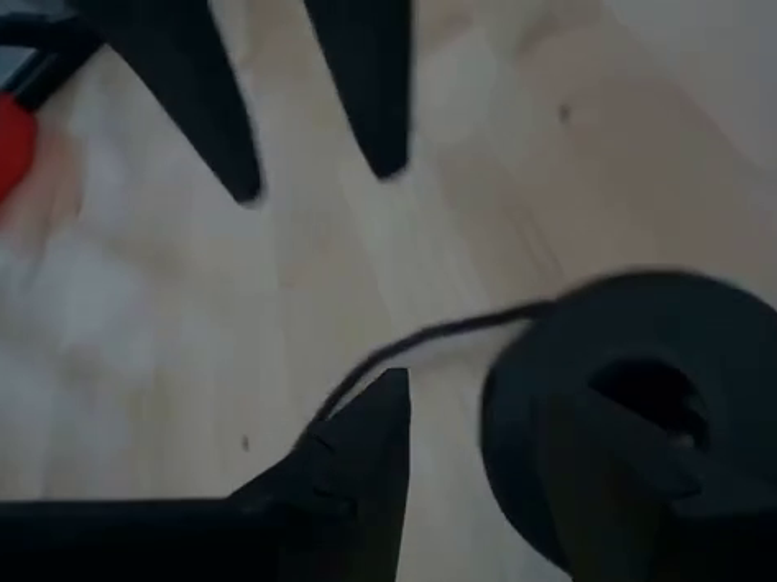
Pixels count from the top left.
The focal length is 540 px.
I'm teleoperating. How do I nudge the gripper in its own frame to get to the black round spool seen at column 598, row 339? A rough figure will do.
Roughly 29 mm right, 5 mm up and 14 mm forward.
